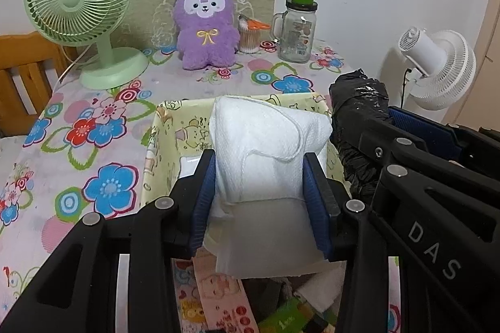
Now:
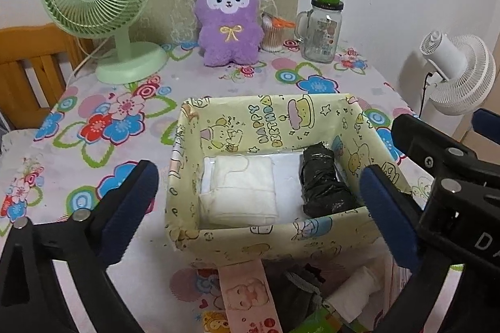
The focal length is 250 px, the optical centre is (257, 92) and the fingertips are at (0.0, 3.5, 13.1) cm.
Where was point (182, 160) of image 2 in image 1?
[156, 159]
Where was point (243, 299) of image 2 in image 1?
[215, 288]
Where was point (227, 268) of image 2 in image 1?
[201, 259]
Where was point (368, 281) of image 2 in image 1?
[341, 273]
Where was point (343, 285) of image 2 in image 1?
[316, 277]
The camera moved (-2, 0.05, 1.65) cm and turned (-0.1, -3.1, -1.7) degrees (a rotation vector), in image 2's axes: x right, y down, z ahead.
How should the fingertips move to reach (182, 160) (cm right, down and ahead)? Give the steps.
Same point in image 1: (156, 159)
Lens distortion: too large to triangulate
Estimated depth ≈ 19.9 cm
Right of the camera ≈ -6.3 cm
Down from the camera ≈ 5.8 cm
Offset = (right, down, depth) - fingertips = (-6.3, 5.8, 19.9) - (0.0, 3.5, 13.1) = (-6.3, 2.3, 6.8) cm
Between the fingers? no
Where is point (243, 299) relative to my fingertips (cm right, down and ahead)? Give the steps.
Same point in image 1: (215, 288)
Lens distortion: too large to triangulate
Estimated depth ≈ 14.7 cm
Right of the camera ≈ -1.1 cm
Down from the camera ≈ 16.4 cm
Offset = (right, down, depth) - fingertips = (-1.1, 16.4, 14.7) - (0.0, 3.5, 13.1) = (-1.1, 12.9, 1.6) cm
Between the fingers? no
